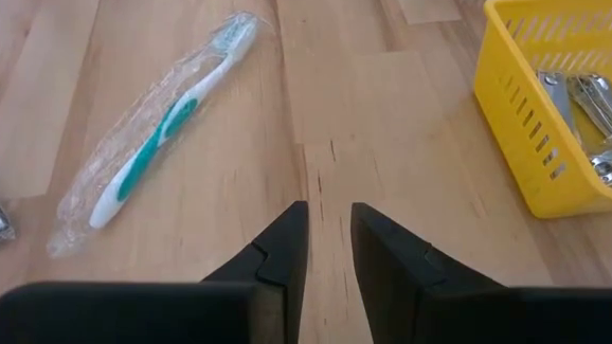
* **gripper nearer the yellow tray seen at (593, 111) vs the wrapped teal-and-white toothbrush seen at (169, 122):** wrapped teal-and-white toothbrush
